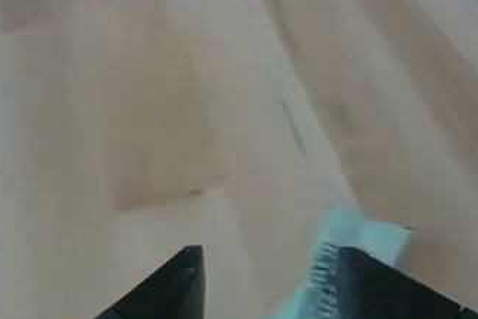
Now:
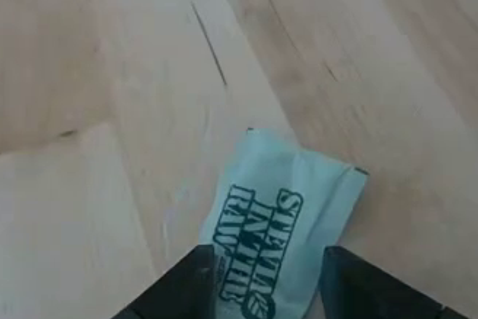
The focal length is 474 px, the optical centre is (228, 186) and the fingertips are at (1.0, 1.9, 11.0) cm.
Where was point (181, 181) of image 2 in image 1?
[282, 235]
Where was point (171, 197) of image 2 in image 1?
[272, 245]
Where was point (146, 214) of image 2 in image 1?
[256, 258]
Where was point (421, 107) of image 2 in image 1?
[450, 184]
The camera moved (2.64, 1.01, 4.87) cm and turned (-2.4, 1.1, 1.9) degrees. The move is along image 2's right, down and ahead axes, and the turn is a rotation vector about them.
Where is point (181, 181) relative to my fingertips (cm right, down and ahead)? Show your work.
Match in image 1: (282, 235)
Lens distortion: small
With the camera's turn undone = (282, 235) rotated by (2.4, -1.1, -1.9) degrees = (274, 213)
Parallax in x = 274 - 181 = 93 px
Pixels from centre = 274 - 228 = 46 px
Depth = (focal length * move right - pixels from centre * move ahead) / parallax = (474 * 2.64 - 46 * 4.87) / 93 = (1251.36 - 224.02) / 93 = 1027.34 / 93 = 11.0 cm
Right of the camera = (x - centre x) * depth / focal length = (181 - 228) * 11.0 / 474 = -1.1 cm
Down from the camera = (y - centre y) * depth / focal length = (181 - 186) * 11.0 / 474 = -0.1 cm
From the fingertips = (right, down, depth) - fingertips = (-1.1, -0.1, 11.0) - (1.0, 1.9, 11.0) = (-2.1, -2.0, 0.0) cm
Between the fingers? no
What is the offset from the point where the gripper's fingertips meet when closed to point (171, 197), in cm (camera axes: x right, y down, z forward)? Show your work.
Match in image 1: (272, 245)
Lens distortion: small
With the camera's turn undone = (272, 245) rotated by (2.4, -1.1, -1.9) degrees = (264, 224)
Parallax in x = 264 - 171 = 93 px
Pixels from centre = 264 - 228 = 36 px
Depth = (focal length * move right - pixels from centre * move ahead) / parallax = (474 * 2.64 - 36 * 4.87) / 93 = (1251.36 - 175.32) / 93 = 1076.04 / 93 = 11.6 cm
Right of the camera = (x - centre x) * depth / focal length = (171 - 228) * 11.6 / 474 = -1.4 cm
Down from the camera = (y - centre y) * depth / focal length = (197 - 186) * 11.6 / 474 = 0.3 cm
From the fingertips = (right, down, depth) - fingertips = (-1.4, 0.3, 11.6) - (1.0, 1.9, 11.0) = (-2.4, -1.6, 0.6) cm
Between the fingers? maybe
